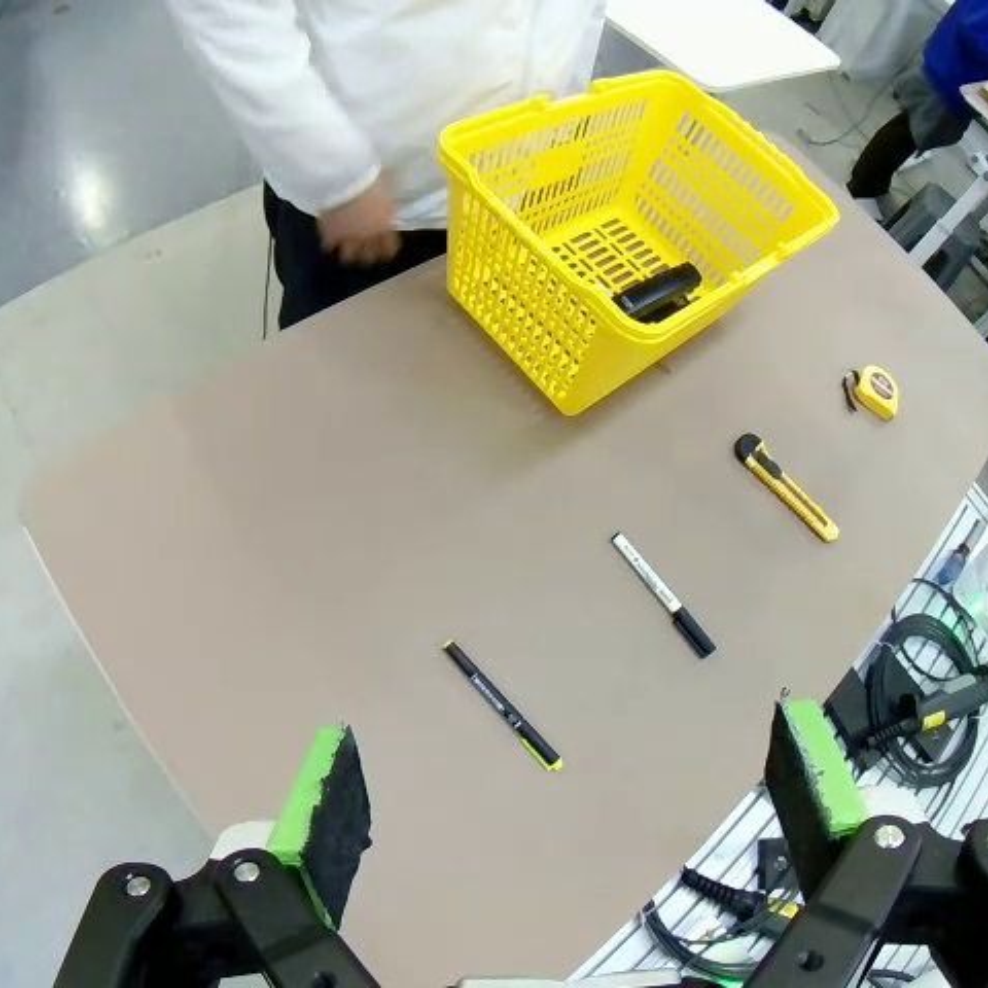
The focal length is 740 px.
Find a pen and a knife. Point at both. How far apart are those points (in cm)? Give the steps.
Pen: pixel (503, 702), depth ≈ 58.0 cm
Knife: pixel (789, 486), depth ≈ 74.1 cm
Difference across the image ≈ 34.5 cm
Depth difference = 74.1 − 58.0 = 16.1 cm
Distance = √(difference across the image² + depth difference²) = √(34.5² + 16.1²) = 38.1 cm
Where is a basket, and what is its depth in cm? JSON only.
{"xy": [632, 229], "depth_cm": 84.3}
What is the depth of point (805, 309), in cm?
88.0
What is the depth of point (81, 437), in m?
1.458
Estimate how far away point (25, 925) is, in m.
1.060
